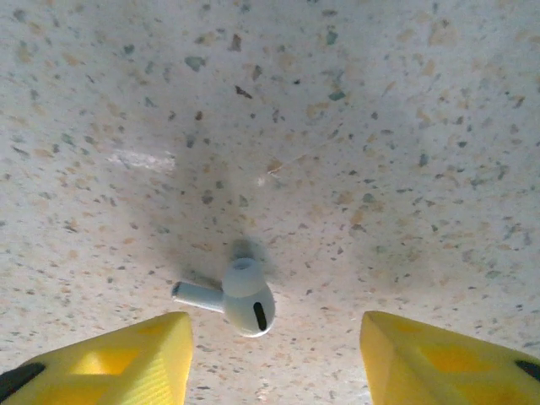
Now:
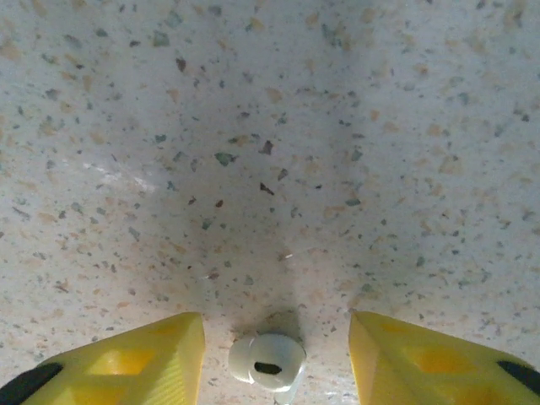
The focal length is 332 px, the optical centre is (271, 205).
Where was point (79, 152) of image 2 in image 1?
[57, 77]
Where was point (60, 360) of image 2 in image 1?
on the gripper
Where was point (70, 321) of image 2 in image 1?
[85, 263]
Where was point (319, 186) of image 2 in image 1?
[297, 81]
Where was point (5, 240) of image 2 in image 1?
[13, 183]
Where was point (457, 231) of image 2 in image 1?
[461, 117]
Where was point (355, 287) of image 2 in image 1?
[356, 198]
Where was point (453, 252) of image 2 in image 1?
[460, 145]
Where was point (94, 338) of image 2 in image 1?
[109, 280]
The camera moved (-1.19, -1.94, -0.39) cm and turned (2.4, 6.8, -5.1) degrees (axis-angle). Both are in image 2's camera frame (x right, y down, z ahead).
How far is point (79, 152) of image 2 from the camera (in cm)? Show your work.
Match in image 1: (57, 77)
Lens distortion: small
Corrected for the turn = (57, 77) rotated by (-2.4, -6.8, 5.1) degrees = (14, 61)
Parallax in y = 61 - 152 = -91 px
Pixels from centre = 61 - 205 = -144 px
Depth = (focal length * move down - pixels from centre * move ahead) / parallax = (332 * (-1.94) - (-144) * (-0.39)) / (-91) = (-644.08 - 56.16) / (-91) = -700.24 / (-91) = 7.7 cm
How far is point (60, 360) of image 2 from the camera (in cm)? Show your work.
Match in image 1: it moves with the camera, so can't triangulate
Depth by eye ~ 6.4 cm
